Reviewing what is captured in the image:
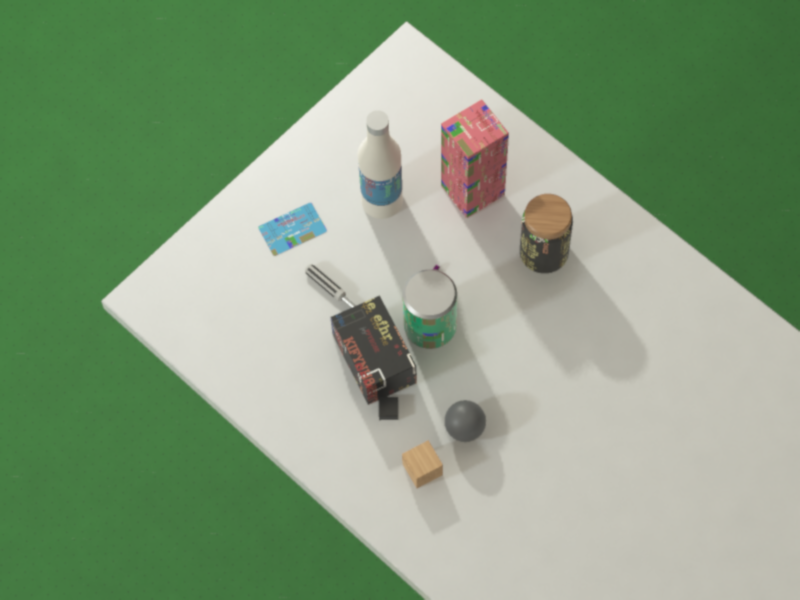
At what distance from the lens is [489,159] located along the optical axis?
268.2cm

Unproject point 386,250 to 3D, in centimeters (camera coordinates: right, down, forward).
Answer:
(-1.9, -7.0, 278.3)

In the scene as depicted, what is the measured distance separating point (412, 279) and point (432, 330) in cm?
7.6

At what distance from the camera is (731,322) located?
107.35 inches

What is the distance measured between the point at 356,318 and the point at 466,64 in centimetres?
117.3

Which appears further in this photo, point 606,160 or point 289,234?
point 606,160

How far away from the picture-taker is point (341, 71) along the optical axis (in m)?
3.725

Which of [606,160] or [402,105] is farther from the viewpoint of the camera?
[606,160]

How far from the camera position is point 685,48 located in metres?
3.732

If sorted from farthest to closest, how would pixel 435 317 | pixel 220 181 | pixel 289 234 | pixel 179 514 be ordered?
pixel 220 181 → pixel 179 514 → pixel 289 234 → pixel 435 317

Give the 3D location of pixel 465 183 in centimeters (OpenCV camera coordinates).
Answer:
(9.1, -16.1, 271.1)

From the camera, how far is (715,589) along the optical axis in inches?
101.12

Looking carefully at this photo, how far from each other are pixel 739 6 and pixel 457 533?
156.6 cm

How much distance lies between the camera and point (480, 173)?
2702mm

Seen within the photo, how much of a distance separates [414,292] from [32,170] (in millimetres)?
1256

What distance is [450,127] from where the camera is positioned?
8.709ft

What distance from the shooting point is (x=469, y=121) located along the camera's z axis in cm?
265.8
